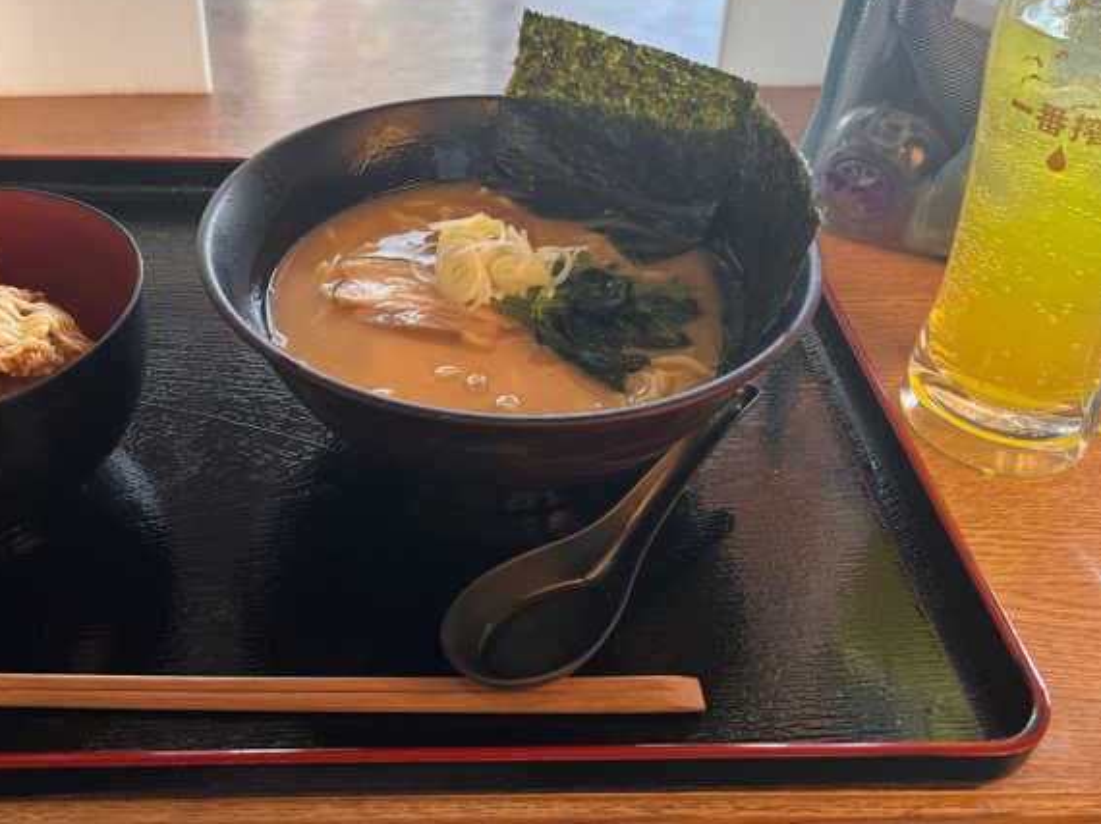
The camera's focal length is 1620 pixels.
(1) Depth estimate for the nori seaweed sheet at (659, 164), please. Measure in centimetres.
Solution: 60.0 centimetres, roughly.
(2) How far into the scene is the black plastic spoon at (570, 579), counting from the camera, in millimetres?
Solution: Around 491 millimetres.
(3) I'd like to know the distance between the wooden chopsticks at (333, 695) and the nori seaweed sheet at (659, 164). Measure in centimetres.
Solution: My estimate is 23.8 centimetres.
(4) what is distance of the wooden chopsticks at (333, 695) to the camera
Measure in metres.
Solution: About 0.460 metres from the camera.
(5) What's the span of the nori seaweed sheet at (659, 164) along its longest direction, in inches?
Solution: 5.1 inches or so.
